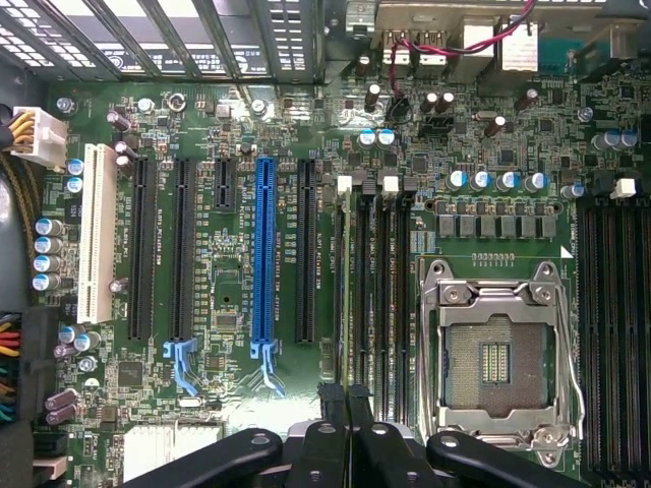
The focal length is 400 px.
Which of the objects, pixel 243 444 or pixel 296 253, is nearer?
pixel 243 444

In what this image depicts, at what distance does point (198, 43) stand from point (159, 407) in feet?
0.57

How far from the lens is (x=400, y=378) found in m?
0.20

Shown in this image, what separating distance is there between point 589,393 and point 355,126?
0.18 metres

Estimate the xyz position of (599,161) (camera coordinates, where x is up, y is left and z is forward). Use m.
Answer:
(0.046, -0.144, 0.207)

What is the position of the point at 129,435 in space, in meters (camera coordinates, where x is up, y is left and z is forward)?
(-0.088, 0.092, 0.187)

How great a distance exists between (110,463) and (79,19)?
0.20m

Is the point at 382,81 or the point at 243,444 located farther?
the point at 382,81

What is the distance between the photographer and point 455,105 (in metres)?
0.21

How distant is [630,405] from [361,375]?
135mm

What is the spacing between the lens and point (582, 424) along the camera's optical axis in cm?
19.7

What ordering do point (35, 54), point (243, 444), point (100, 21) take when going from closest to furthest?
point (243, 444) → point (100, 21) → point (35, 54)

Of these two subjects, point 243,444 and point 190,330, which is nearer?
point 243,444

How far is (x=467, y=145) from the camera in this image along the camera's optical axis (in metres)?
0.21

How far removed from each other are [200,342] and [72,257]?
7.8cm

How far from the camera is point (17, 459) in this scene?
165 millimetres

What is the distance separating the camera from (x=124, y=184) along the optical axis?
0.20m

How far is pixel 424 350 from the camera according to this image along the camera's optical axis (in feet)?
0.65

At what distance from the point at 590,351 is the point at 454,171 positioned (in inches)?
4.49

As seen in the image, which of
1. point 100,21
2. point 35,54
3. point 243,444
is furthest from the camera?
point 35,54

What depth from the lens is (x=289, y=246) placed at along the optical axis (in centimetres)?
20.3

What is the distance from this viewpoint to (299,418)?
198 mm

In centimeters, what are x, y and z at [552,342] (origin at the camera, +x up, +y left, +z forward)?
(-4.7, -11.4, 19.9)
